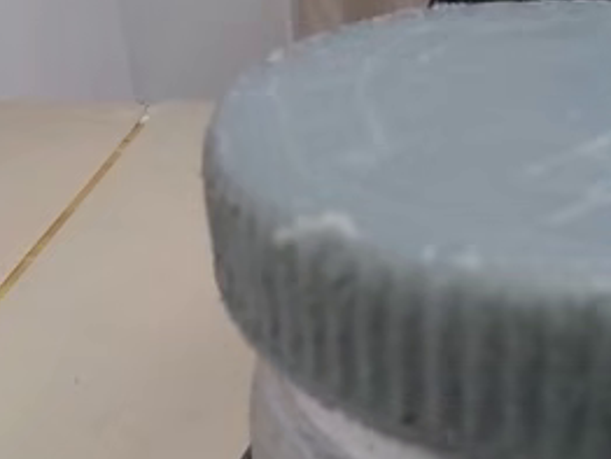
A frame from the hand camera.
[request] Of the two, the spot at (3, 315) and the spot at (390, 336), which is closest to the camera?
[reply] The spot at (390, 336) is the nearer one.
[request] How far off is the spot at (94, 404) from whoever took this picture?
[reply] Somewhere near 0.365 m.
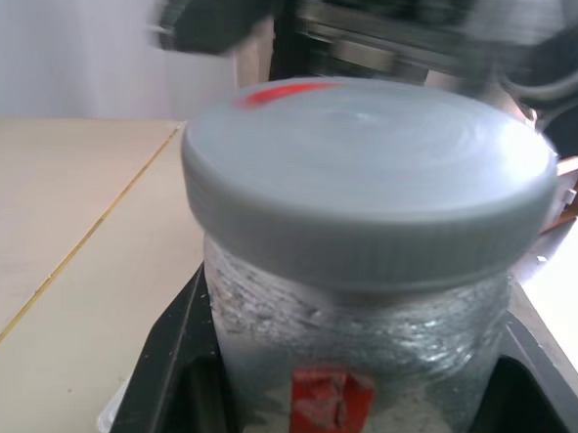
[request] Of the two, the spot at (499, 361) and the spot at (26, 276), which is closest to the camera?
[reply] The spot at (499, 361) is the nearer one.
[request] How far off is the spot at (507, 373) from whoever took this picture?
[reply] Somewhere near 0.062 m.
